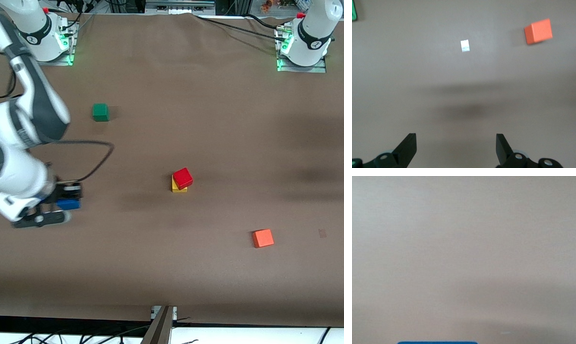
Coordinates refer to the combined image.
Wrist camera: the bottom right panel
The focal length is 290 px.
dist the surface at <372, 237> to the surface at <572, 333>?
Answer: 267 mm
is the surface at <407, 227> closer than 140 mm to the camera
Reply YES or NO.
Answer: NO
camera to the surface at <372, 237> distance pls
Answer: 351 mm
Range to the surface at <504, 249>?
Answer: 349 mm
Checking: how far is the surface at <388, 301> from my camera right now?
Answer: 355 mm
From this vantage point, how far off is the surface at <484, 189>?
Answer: 346 mm
